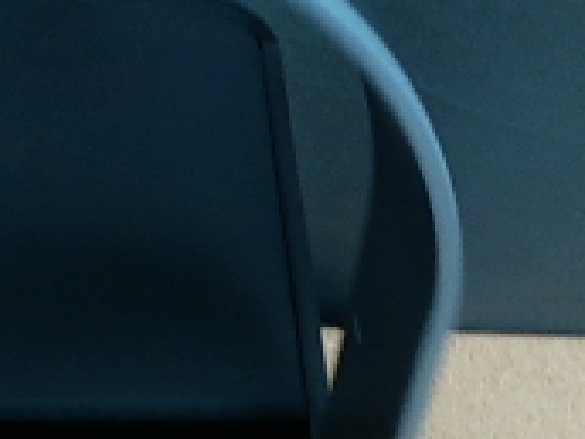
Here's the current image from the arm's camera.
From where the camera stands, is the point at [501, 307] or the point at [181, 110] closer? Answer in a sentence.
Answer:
The point at [181, 110] is the nearer one.
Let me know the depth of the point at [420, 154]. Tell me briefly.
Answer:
13.2 cm or so.
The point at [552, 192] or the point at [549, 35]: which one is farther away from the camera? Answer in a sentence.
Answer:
The point at [552, 192] is deeper.
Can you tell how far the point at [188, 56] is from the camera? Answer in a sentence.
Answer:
I'd estimate 26.9 cm.
